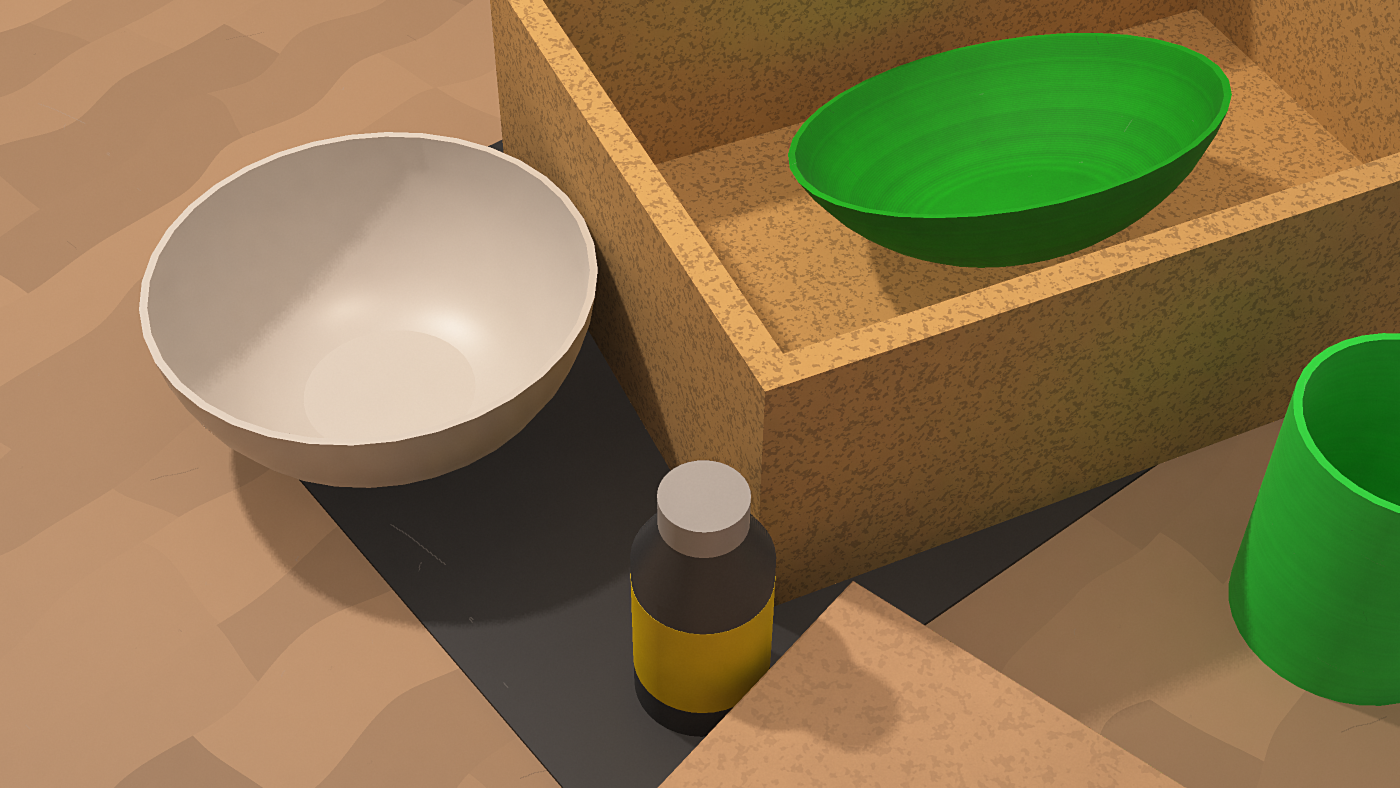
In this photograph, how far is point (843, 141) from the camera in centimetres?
82.4

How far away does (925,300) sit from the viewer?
80.4 centimetres

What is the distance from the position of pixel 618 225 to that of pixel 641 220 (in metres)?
0.031

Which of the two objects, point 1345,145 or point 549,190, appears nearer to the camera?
point 549,190

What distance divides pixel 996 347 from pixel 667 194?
0.129 meters

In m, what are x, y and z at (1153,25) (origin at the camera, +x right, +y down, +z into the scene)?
(0.227, -0.185, 0.941)

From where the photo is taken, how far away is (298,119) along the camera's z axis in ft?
2.929

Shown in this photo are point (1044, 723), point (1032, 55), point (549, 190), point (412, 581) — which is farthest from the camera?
point (1032, 55)

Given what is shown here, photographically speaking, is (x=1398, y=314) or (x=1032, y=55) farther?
(x=1032, y=55)

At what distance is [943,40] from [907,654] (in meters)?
0.359

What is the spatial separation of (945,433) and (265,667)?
10.19 inches

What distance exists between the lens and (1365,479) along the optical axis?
703 mm

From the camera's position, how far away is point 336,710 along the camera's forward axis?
66.6 centimetres

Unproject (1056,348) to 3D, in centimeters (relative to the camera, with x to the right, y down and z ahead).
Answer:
(12.5, -1.6, 66.0)

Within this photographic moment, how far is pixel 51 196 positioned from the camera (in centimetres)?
85.4

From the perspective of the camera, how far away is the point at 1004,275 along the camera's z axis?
0.815 metres

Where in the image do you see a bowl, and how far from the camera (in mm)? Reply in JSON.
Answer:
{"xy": [371, 306], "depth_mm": 793}

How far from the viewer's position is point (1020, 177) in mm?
822
